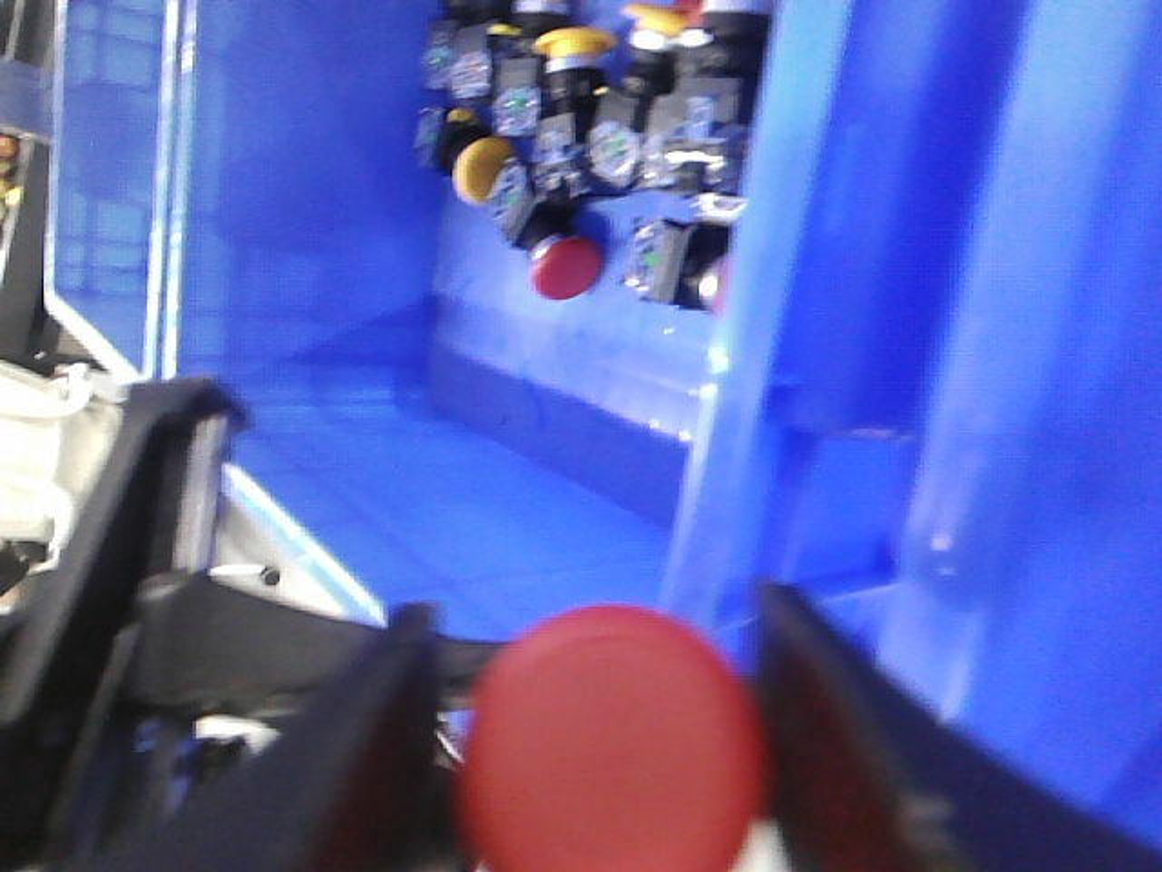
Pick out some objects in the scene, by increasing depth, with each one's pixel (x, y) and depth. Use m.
blue plastic bin: [636, 569], 0.383 m
yellow push button: [563, 42], 0.406 m
yellow push button: [474, 173], 0.490 m

